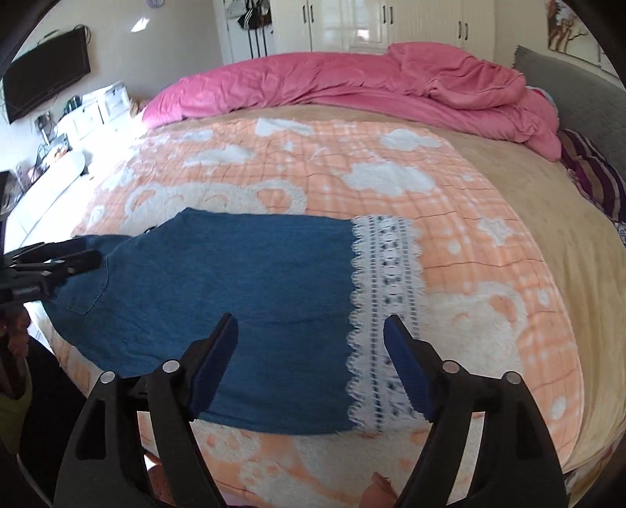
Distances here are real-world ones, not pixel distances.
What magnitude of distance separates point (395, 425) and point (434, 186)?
322 millimetres

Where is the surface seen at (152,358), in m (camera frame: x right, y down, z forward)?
(-0.148, 0.095, 0.173)

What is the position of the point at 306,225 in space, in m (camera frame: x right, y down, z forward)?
(-0.005, -0.034, 0.258)

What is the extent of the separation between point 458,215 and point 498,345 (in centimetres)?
18.3

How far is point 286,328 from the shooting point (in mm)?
189

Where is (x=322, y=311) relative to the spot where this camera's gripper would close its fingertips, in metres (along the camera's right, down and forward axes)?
(0.009, 0.009, 0.065)

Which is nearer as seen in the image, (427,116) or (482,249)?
(482,249)

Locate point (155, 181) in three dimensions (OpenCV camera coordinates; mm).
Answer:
(-326, -158, 409)

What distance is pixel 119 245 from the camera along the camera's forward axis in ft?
0.795

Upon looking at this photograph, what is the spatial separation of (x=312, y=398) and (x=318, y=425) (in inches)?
0.83

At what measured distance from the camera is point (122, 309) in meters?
0.205

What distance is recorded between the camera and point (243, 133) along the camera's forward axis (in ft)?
1.690

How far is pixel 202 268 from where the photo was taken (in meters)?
0.231

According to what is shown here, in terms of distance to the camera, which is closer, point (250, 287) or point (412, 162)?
point (250, 287)

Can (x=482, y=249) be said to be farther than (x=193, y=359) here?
Yes

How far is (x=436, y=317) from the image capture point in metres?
0.189

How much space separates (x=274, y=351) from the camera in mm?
178

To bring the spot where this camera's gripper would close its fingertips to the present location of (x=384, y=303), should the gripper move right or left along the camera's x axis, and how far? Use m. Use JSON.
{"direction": "right", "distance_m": 0.059}

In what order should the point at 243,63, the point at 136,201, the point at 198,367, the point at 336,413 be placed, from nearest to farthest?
1. the point at 198,367
2. the point at 336,413
3. the point at 136,201
4. the point at 243,63

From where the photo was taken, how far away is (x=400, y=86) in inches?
21.91

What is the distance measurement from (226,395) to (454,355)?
0.186m

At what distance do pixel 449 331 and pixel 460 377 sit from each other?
13.9cm

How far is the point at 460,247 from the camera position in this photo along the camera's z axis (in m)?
0.242

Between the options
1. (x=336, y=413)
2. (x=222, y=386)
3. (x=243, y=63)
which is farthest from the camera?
(x=243, y=63)

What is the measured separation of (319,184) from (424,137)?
1.046ft

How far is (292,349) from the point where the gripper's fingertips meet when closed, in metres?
0.062

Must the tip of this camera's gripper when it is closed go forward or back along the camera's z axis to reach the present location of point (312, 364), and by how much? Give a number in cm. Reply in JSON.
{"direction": "forward", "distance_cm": 3.8}
